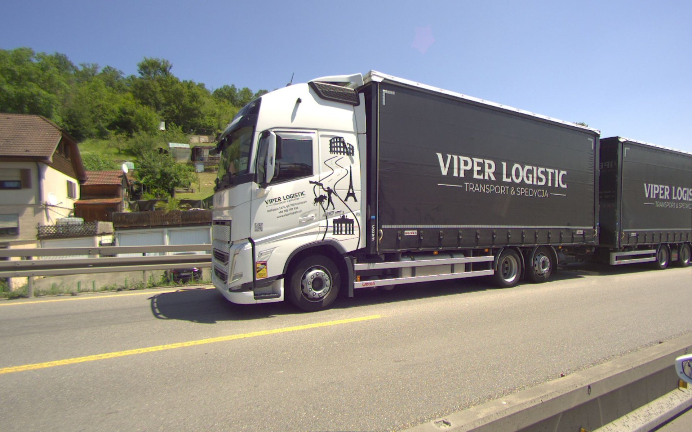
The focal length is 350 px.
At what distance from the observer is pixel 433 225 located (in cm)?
706

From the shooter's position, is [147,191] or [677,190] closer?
[677,190]

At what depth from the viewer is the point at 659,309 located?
616cm

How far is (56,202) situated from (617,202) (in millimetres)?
32795

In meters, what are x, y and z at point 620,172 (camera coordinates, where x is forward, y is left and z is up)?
(11.00, -8.43, 1.37)

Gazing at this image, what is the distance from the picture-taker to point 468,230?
24.5ft

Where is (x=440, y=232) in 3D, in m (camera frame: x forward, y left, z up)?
(7.16, -1.85, -0.26)

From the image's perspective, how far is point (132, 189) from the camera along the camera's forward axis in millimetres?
40161

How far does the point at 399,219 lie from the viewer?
6.71 metres

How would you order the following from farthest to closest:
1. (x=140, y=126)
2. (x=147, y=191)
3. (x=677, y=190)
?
(x=140, y=126) > (x=147, y=191) > (x=677, y=190)

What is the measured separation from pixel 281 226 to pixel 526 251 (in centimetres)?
611

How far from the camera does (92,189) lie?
31477mm

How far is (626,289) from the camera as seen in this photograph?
26.3 feet

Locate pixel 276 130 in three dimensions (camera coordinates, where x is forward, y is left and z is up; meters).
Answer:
(6.96, 1.40, 1.67)

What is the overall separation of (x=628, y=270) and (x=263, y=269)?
431 inches

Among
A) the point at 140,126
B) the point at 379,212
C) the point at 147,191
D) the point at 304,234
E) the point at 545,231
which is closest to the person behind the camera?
the point at 304,234

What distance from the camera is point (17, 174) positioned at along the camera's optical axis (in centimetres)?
2246

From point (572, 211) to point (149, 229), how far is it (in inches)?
981

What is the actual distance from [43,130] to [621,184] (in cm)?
3311

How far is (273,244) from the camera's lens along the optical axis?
6501 millimetres

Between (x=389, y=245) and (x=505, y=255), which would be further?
(x=505, y=255)

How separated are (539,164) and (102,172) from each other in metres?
36.8

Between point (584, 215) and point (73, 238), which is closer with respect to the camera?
point (584, 215)
